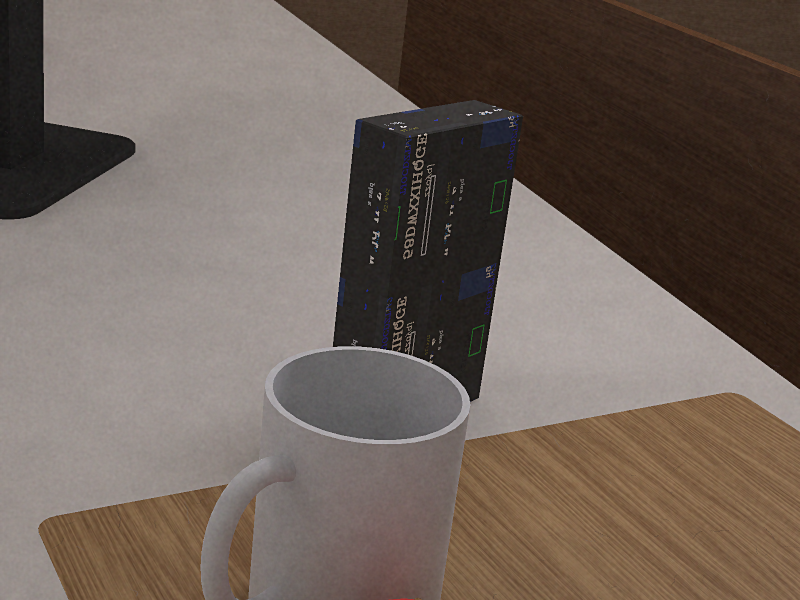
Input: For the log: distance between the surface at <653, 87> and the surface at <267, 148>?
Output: 0.454 m
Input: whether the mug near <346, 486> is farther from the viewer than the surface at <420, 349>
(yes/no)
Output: no
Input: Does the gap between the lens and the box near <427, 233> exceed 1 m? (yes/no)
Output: no
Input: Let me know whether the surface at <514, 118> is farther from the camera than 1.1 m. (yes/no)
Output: no
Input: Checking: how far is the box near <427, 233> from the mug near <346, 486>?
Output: 0.201 m
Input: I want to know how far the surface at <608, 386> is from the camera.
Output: 0.733 m
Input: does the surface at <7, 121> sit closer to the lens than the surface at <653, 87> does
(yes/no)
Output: yes
